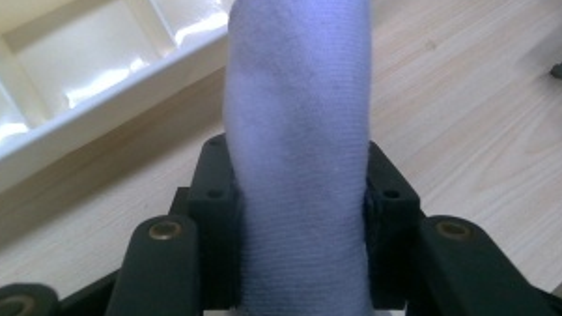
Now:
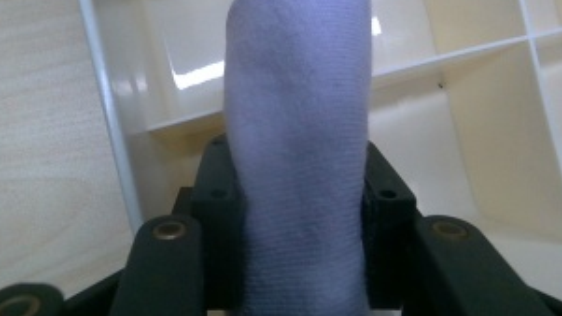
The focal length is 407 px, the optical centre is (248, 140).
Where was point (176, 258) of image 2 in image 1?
on the gripper
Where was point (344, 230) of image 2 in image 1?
moved
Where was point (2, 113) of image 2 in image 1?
out of view
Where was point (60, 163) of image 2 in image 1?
out of view
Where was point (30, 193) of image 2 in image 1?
out of view
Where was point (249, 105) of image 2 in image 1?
moved
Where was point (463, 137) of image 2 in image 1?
[27, 88]
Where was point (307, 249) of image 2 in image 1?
moved
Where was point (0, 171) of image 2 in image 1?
out of view
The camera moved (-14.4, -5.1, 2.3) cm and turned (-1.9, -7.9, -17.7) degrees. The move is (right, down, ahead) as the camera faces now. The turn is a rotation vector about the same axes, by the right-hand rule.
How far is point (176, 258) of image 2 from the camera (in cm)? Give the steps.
Match in image 1: it moves with the camera, so can't triangulate
Depth by eye: about 6.4 cm
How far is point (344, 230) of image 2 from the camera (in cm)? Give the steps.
Match in image 1: it moved, so can't triangulate
Depth by eye: about 7.9 cm
